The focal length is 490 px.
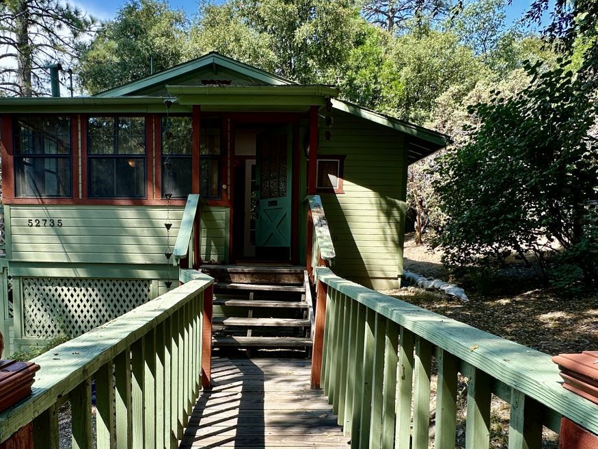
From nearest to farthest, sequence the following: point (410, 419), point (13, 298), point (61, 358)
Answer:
1. point (61, 358)
2. point (410, 419)
3. point (13, 298)

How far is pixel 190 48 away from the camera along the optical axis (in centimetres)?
2339

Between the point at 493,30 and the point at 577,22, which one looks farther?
the point at 493,30

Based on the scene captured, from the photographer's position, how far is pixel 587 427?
96cm

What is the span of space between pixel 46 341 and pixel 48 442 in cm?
895

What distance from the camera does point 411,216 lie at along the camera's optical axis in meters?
23.9

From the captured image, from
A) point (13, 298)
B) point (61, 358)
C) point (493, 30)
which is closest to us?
point (61, 358)

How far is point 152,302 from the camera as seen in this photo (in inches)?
97.6

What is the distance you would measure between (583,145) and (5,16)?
17162mm

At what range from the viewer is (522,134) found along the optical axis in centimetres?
872

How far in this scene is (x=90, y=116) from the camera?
30.3ft

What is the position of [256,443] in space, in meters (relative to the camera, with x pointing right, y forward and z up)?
(-0.28, 3.09, -1.46)

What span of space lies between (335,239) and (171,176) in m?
3.51

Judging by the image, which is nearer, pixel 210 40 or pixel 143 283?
pixel 143 283

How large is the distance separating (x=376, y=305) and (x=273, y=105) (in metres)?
5.96

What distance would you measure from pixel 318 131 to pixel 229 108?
2.04 m

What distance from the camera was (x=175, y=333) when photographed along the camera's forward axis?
9.34ft

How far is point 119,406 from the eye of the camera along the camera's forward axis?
5.40 feet

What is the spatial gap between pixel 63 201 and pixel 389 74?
58.5 ft

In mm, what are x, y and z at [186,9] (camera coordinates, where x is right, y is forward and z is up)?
(-5875, 26051, 10785)

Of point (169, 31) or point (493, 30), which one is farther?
point (493, 30)

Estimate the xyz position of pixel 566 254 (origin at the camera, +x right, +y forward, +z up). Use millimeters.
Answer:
(4149, 8267, -528)

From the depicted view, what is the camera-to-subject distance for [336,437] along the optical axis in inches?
128
